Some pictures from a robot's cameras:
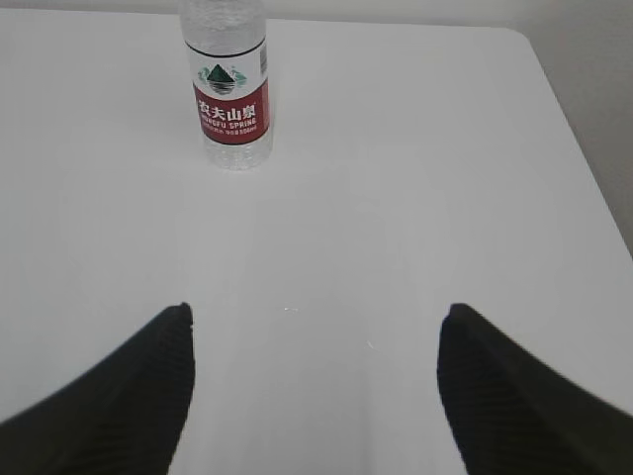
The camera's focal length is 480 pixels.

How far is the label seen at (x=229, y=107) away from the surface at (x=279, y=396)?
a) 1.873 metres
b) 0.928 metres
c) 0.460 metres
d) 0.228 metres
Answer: d
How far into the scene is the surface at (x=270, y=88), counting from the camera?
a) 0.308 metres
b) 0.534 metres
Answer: b
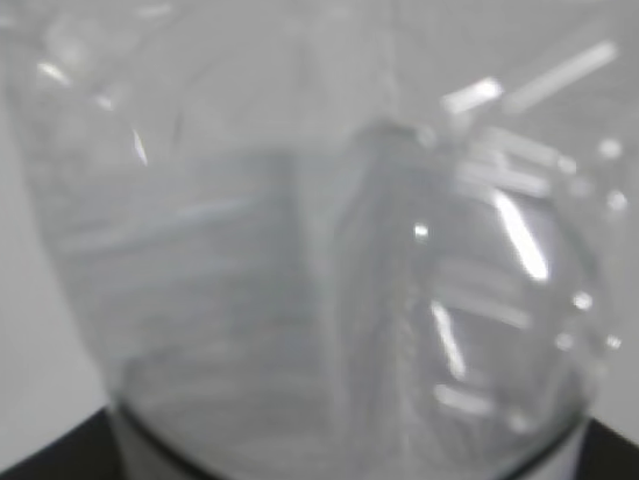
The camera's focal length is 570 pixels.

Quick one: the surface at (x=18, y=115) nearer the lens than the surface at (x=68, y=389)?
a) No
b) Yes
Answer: b
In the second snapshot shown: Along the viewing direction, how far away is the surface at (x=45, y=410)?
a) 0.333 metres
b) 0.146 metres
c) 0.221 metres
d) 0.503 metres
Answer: a
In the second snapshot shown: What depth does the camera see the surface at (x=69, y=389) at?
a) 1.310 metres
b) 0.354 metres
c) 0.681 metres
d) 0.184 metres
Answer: b
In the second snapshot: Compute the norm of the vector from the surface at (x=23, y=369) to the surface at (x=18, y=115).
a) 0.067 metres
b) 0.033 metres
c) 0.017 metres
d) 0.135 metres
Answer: d
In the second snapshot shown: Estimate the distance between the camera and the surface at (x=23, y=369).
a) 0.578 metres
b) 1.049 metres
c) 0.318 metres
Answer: c
